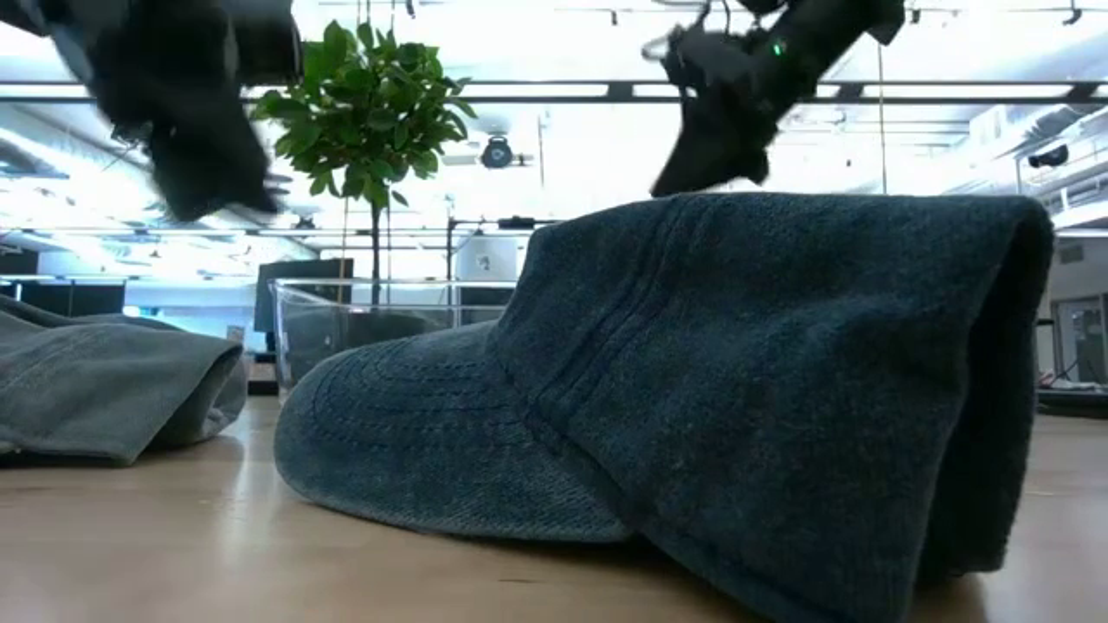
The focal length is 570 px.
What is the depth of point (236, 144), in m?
0.260
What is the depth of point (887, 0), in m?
0.405
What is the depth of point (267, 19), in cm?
31.6
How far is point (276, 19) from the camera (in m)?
0.318
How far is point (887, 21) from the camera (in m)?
0.413
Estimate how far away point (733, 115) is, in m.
0.403
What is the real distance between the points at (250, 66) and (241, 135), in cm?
10.2
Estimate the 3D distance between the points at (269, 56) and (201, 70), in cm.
7.6
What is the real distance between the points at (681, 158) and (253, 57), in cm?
29.5
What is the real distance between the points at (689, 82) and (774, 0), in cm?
8.4
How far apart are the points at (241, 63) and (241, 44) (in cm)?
1.3
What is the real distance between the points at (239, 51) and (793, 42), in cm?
36.8
